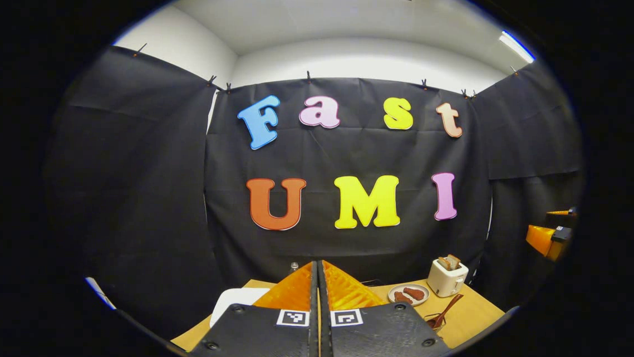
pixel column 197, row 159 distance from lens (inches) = 31.2
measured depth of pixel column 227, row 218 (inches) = 33.0
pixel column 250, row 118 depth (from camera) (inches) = 36.0
